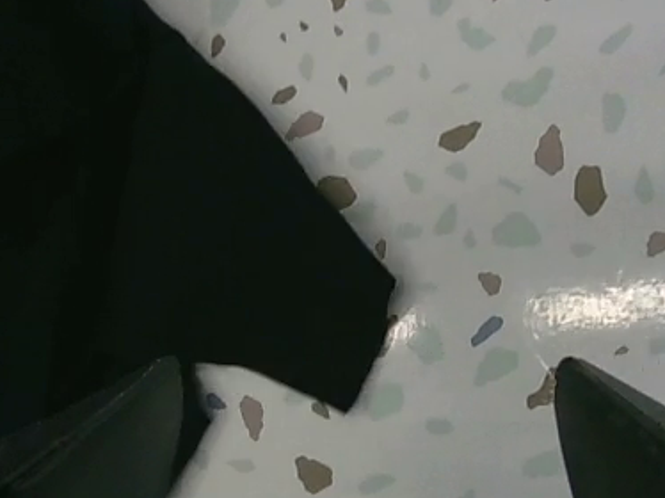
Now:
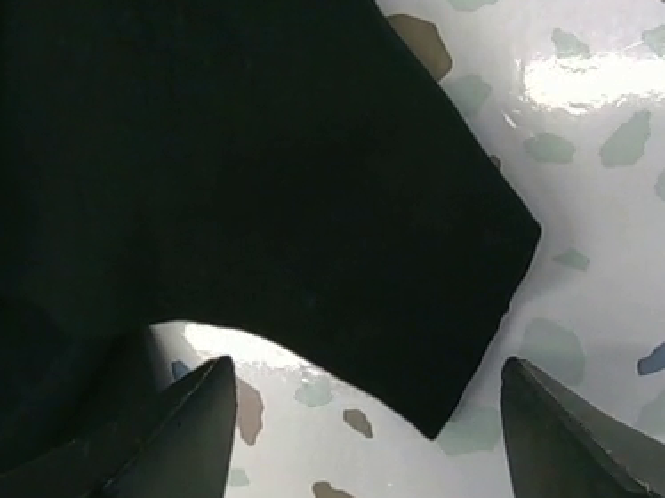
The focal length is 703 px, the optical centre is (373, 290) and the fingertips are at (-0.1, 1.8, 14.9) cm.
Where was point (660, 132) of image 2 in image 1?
[462, 213]
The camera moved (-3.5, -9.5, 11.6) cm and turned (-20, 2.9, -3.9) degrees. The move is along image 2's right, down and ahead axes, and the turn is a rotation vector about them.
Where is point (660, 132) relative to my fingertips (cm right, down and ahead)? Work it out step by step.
In image 1: (462, 213)
Lens distortion: small
Without the rotation = (462, 213) rotated by (20, -2.9, 3.9) degrees = (448, -49)
Disparity in x = 448 - 660 = -212 px
Pixels from centre = 448 - 373 = 75 px
Depth = (focal length · move right - pixels from centre · move ahead) / disparity = (703 · (-3.5) - 75 · 11.6) / (-212) = (-2460.5 - 870) / (-212) = -3330.5 / (-212) = 15.7 cm
Right of the camera = (x - centre x) · depth / focal length = (660 - 373) · 15.7 / 703 = 6.4 cm
Down from the camera = (y - centre y) · depth / focal length = (132 - 290) · 15.7 / 703 = -3.5 cm
Offset = (right, down, depth) - fingertips = (6.4, -3.5, 15.7) - (-0.1, 1.8, 14.9) = (6.5, -5.3, 0.8) cm
Between the fingers? no
